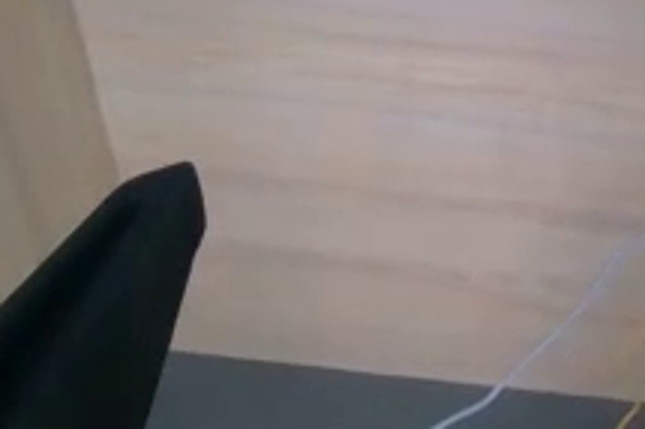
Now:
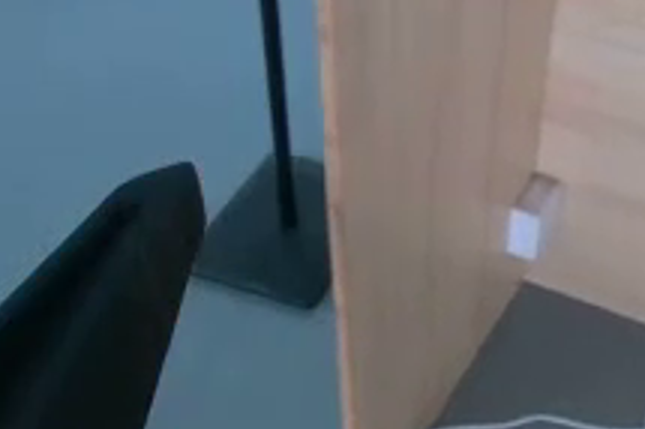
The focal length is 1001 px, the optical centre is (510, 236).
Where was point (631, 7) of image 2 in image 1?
[171, 48]
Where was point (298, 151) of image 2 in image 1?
out of view
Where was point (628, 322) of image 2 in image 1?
[287, 369]
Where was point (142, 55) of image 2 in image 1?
out of view
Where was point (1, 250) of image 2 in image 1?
out of view
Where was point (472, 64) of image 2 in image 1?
out of view
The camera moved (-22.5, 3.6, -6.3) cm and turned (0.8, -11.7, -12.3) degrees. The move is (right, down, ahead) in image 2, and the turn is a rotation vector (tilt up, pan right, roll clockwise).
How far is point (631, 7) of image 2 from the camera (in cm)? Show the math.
In image 1: (171, 48)
Lens distortion: small
Corrected for the turn = (171, 48) rotated by (-0.8, 11.7, 12.3) degrees = (429, 26)
Shift in x = 429 - 631 = -202 px
Pixels from centre = 429 - 510 = -81 px
Depth = (focal length · move right - pixels from centre · move ahead) / shift = (1001 · (-22.5) - (-81) · (-6.3)) / (-202) = (-22522.5 - 510.3) / (-202) = -23032.8 / (-202) = 114.0 cm
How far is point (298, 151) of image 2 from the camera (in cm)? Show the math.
In image 1: out of view, so can't triangulate
Estimated depth ≈ 166.9 cm
